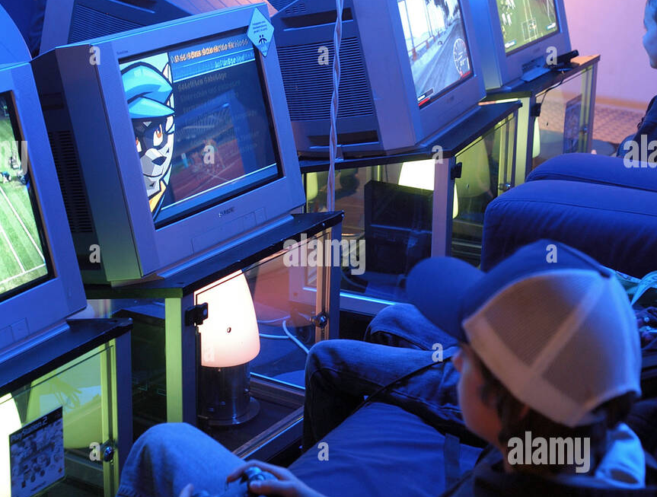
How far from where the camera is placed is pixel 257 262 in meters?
1.94

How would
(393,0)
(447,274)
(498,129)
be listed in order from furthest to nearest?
(498,129)
(393,0)
(447,274)

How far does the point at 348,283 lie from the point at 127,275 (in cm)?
115

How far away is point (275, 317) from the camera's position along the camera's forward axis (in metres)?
2.12

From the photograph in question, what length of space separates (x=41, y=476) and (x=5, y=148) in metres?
0.52

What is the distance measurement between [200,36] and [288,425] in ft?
2.69

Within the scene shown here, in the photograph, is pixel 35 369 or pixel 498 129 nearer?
pixel 35 369

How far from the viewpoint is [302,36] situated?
2.61 m

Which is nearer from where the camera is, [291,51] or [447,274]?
[447,274]

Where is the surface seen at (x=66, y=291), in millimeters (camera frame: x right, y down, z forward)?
(-437, 73, 1632)

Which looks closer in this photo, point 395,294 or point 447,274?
point 447,274

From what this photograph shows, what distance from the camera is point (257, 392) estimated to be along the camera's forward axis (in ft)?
7.03

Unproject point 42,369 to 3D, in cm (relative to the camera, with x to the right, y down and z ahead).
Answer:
(-44, 19, 149)

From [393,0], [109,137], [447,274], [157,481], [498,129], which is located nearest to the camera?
[447,274]

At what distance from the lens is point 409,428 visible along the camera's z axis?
5.76ft

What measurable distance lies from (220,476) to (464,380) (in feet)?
1.68

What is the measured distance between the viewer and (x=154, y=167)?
70.5 inches

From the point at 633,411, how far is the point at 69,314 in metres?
0.92

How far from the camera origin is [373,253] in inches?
109

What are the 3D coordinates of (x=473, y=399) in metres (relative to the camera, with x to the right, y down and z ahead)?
(0.15, 0.16, 1.02)

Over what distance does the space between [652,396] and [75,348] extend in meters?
0.87

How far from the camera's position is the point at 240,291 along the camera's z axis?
6.48ft

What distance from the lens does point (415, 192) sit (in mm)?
2692
